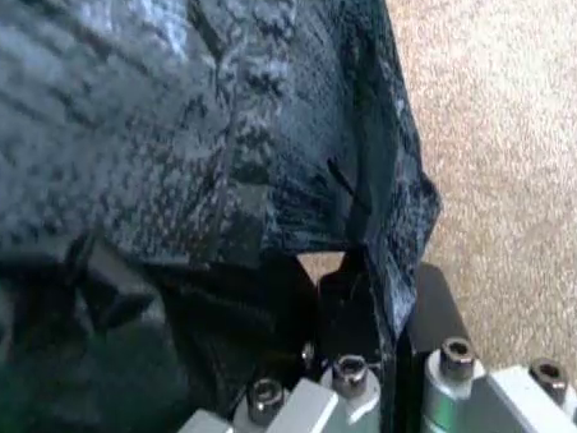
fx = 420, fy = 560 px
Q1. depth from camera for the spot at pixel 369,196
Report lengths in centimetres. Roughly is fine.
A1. 11

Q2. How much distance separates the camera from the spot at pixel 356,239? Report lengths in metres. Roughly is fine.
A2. 0.11

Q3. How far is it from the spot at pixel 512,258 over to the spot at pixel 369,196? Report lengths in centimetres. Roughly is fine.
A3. 20

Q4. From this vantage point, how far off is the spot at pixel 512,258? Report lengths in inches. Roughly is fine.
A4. 10

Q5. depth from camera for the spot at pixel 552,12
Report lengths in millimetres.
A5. 321

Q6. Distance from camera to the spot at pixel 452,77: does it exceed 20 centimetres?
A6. yes

